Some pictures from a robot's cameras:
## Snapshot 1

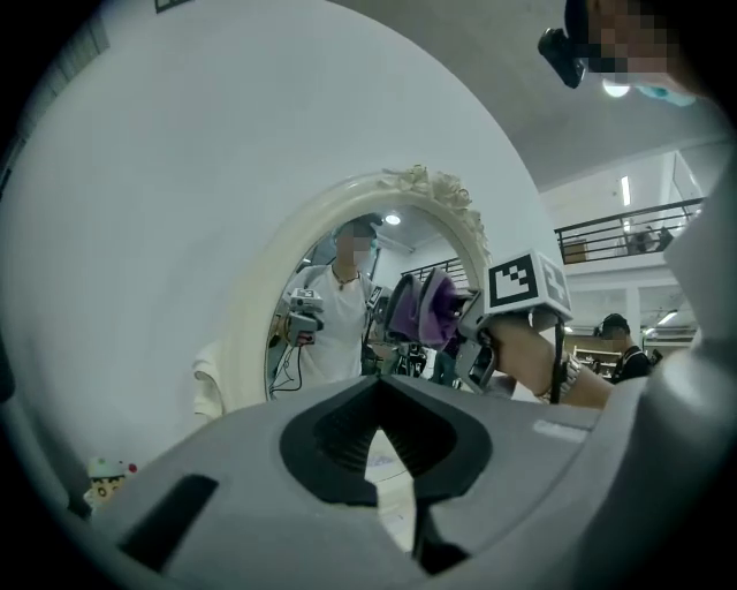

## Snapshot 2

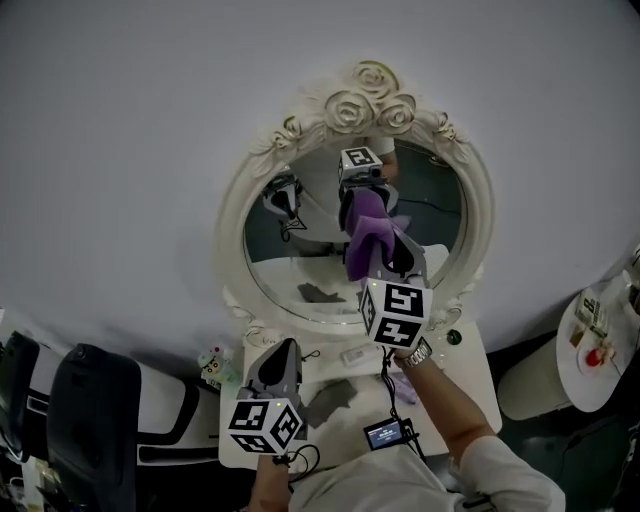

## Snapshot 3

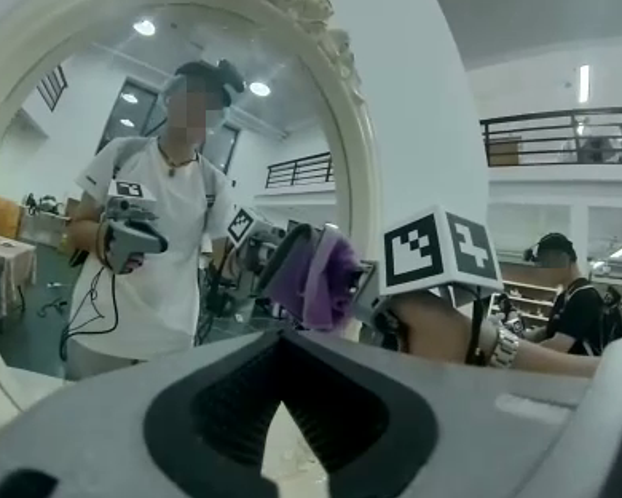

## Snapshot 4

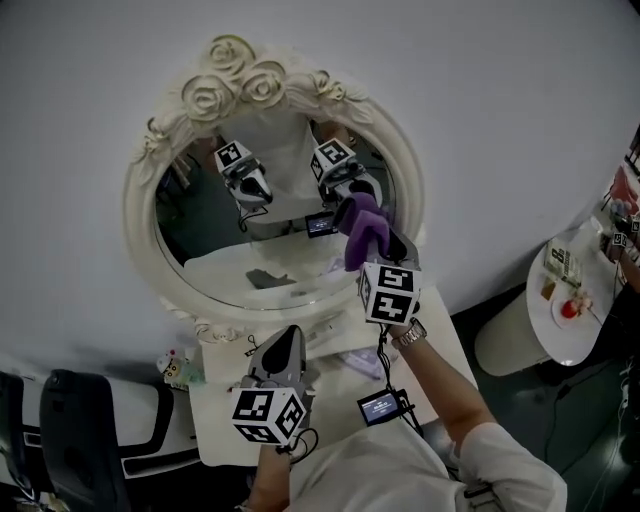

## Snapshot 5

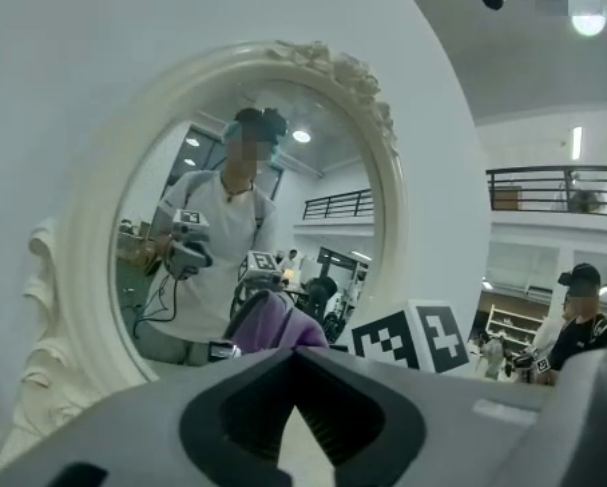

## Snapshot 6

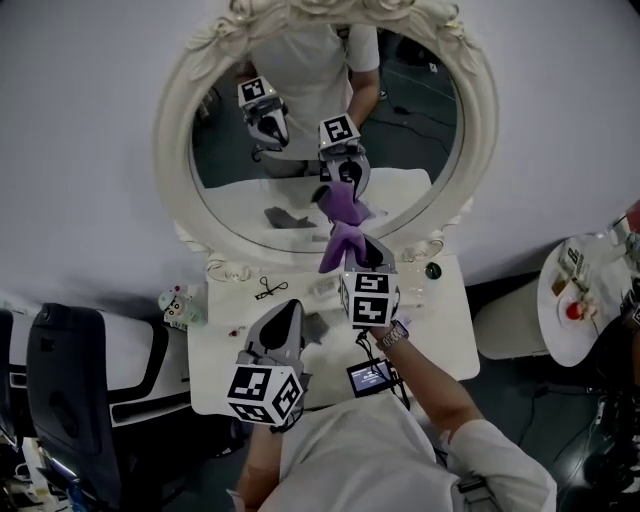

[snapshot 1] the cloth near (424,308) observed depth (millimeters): 261
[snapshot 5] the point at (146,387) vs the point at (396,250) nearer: point at (146,387)
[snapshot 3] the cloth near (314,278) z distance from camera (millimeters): 286
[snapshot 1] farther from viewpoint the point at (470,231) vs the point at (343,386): point at (470,231)
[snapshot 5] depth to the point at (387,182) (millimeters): 396
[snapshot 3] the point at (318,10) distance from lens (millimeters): 216
